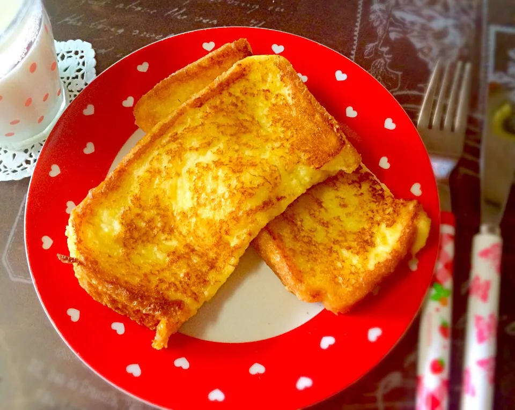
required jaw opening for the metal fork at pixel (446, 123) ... 26 mm
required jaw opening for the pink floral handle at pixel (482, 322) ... 14 mm
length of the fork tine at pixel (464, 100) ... 37 mm
